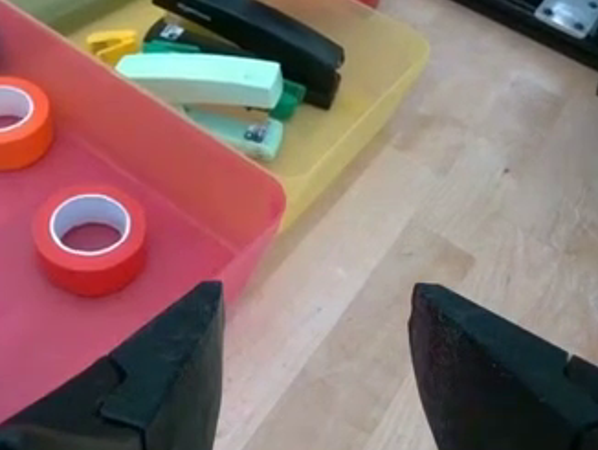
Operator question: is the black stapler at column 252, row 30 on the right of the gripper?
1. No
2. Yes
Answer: 1.
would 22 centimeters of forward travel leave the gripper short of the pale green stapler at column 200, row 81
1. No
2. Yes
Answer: 2.
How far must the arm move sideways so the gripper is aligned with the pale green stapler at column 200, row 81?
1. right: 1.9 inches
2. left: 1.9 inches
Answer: 2.
